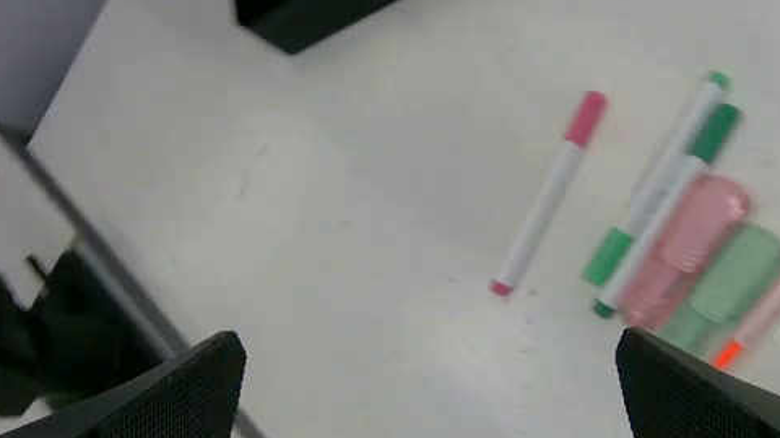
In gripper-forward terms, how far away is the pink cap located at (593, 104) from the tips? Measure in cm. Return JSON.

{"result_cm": 20.2}

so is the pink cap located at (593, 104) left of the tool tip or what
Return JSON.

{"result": false}

